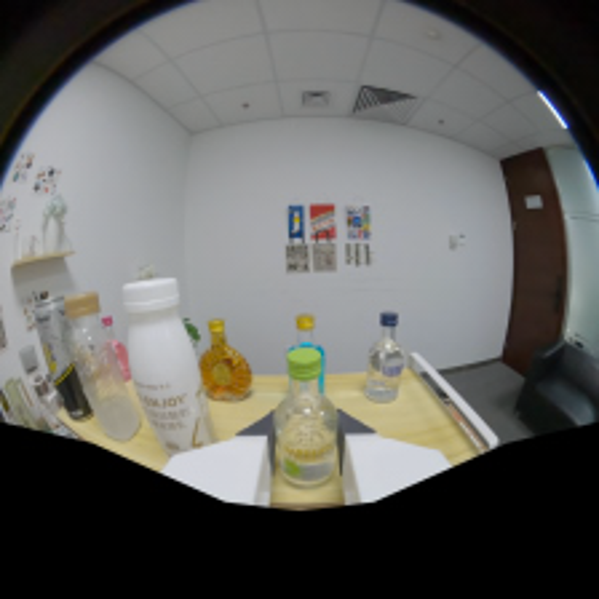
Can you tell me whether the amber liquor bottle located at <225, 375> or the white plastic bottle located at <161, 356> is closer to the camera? Of the amber liquor bottle located at <225, 375> and the white plastic bottle located at <161, 356>, nearest the camera position is the white plastic bottle.
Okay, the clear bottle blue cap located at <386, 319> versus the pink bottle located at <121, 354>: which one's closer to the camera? From the camera's viewpoint, the closer of the clear bottle blue cap located at <386, 319> and the pink bottle located at <121, 354> is the clear bottle blue cap.
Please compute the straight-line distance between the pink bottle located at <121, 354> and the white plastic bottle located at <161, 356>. The distance of the pink bottle located at <121, 354> from the white plastic bottle located at <161, 356> is about 22.5 centimetres.
